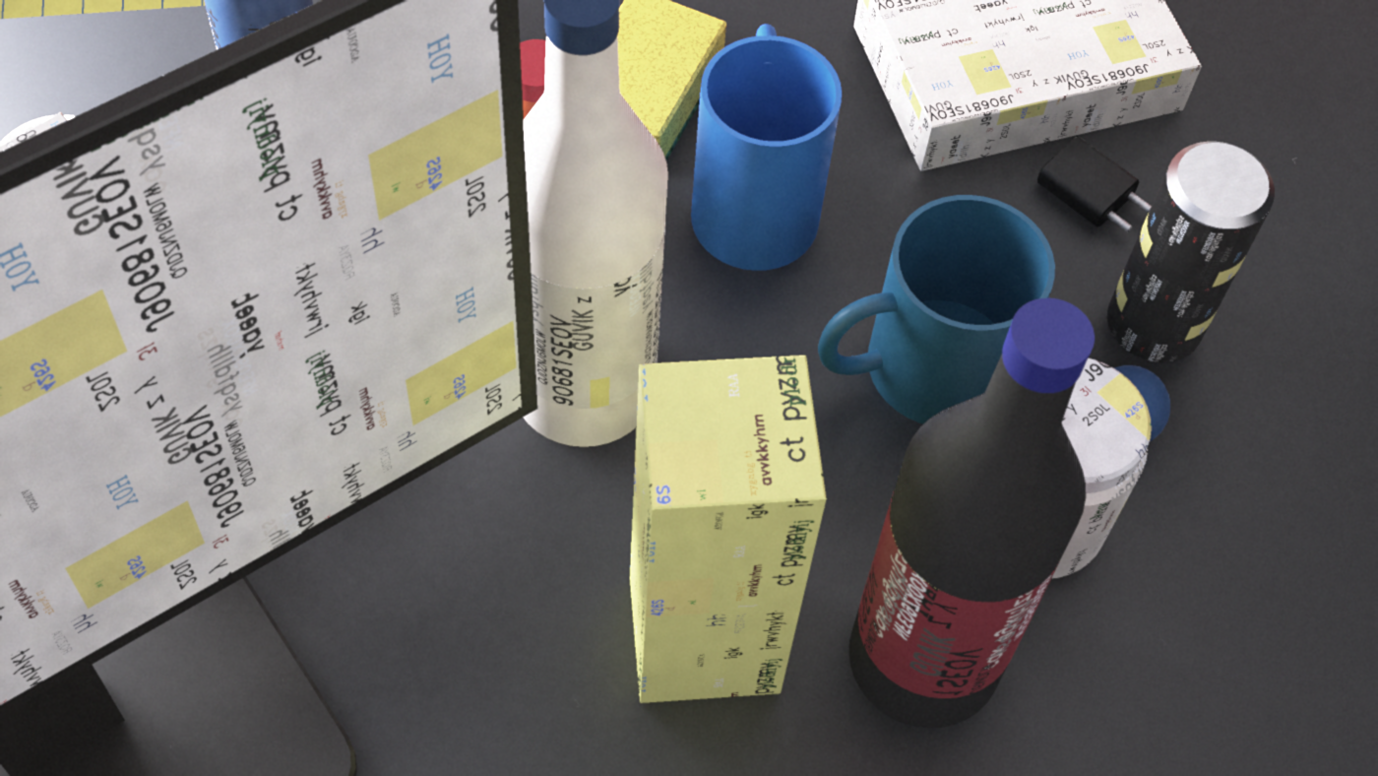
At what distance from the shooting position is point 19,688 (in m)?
0.792

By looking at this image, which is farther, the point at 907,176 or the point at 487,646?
the point at 907,176

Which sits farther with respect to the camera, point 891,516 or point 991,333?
point 991,333

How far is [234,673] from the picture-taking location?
0.909 meters

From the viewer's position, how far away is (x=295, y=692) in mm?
906

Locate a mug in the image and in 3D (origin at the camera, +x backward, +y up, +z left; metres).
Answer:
(758, 179), at (-0.980, 0.107, -0.036)

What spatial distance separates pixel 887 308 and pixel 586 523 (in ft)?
0.615

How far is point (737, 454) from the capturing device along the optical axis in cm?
75.4

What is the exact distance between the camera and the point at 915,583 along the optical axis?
0.804 metres

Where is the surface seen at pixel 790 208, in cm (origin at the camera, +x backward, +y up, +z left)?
(-100.6, 9.5, -5.4)

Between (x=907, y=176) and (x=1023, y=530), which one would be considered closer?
(x=1023, y=530)

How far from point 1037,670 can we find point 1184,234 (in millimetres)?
226

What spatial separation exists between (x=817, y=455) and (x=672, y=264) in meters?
0.317

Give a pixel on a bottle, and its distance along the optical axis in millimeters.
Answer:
[975,530], 753 millimeters

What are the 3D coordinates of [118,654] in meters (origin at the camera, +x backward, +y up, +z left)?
(-0.912, -0.128, 0.274)

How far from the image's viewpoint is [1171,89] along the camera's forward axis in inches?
43.24

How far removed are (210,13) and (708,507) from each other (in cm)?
49.4

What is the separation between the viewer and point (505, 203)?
2.416ft

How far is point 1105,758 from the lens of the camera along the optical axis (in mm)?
918
